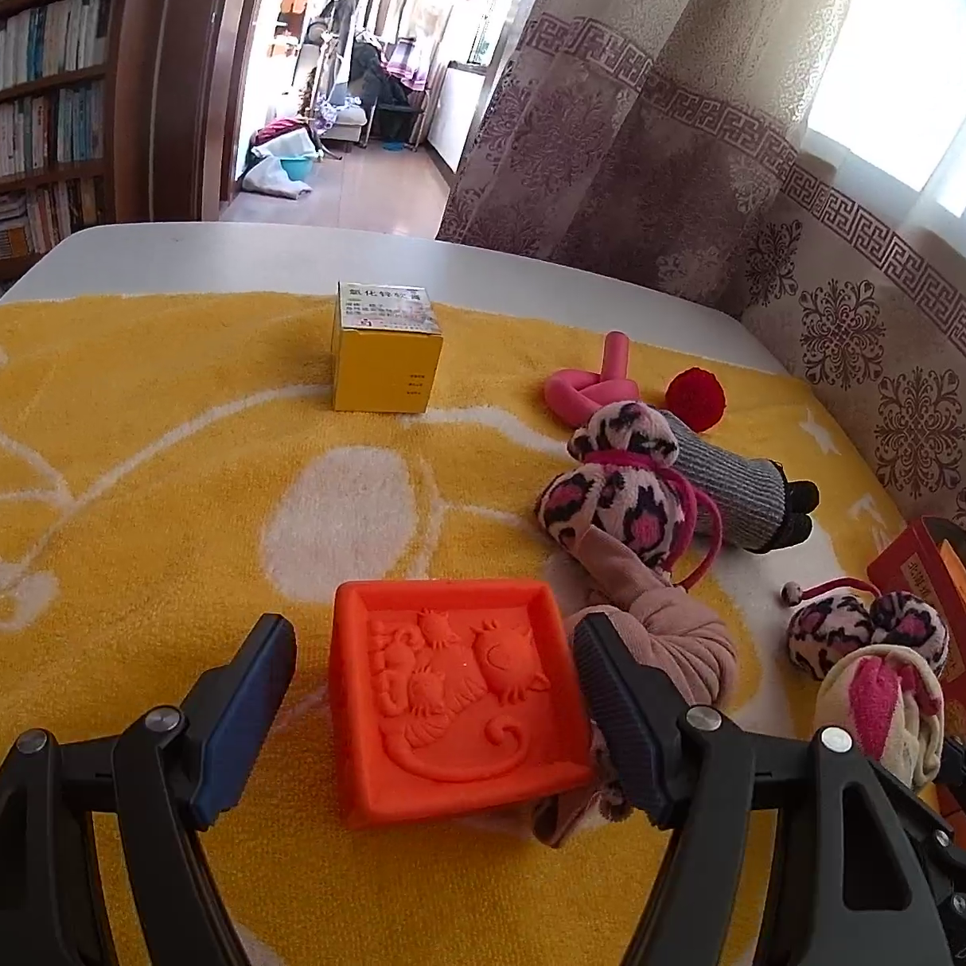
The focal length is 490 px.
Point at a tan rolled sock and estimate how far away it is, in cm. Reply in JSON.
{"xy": [666, 640], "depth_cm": 13.2}
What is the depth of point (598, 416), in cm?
18.6
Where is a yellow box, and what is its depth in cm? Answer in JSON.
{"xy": [387, 354], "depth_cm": 20.3}
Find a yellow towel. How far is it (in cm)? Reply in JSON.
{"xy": [109, 505], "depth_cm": 15.6}
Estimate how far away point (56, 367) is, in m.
0.196
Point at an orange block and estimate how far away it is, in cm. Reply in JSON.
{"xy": [457, 696], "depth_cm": 9.7}
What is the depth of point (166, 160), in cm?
91.3
